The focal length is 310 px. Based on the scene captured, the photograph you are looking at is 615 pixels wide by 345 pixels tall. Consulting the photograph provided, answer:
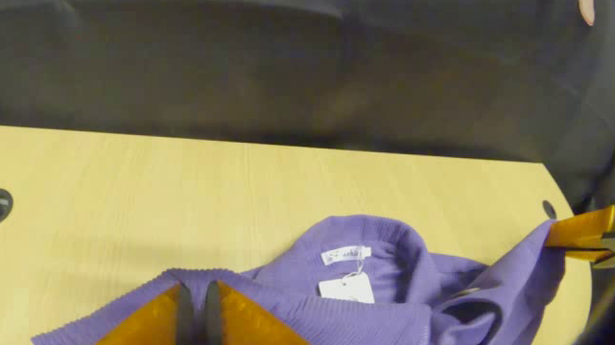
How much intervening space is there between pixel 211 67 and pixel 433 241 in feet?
1.228

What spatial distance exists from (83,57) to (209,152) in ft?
0.752

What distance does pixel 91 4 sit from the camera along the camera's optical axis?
9.72 inches

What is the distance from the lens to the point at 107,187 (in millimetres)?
268

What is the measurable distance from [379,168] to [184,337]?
392 mm

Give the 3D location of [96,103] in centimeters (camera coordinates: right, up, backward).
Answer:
(-29.1, 11.2, -34.5)

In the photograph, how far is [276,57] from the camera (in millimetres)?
353

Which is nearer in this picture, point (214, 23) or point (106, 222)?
point (106, 222)

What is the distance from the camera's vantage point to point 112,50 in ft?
0.989

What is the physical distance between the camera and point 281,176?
0.372m

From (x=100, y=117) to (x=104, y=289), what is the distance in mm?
302

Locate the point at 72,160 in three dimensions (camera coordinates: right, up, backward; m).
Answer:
(-0.260, 0.011, -0.270)

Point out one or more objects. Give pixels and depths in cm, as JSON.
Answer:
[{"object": "purple garment", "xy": [410, 314], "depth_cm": 19.4}, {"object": "pale wooden table", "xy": [121, 198], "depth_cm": 26.6}, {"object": "small white sewn-in label", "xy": [345, 255], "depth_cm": 29.1}]

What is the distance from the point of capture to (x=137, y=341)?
0.252 ft

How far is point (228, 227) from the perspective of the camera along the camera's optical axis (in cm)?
29.1

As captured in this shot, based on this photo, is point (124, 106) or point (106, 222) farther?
point (124, 106)

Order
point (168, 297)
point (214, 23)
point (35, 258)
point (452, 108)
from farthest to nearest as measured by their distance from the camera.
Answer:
1. point (452, 108)
2. point (214, 23)
3. point (35, 258)
4. point (168, 297)

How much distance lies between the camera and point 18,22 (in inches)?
8.59
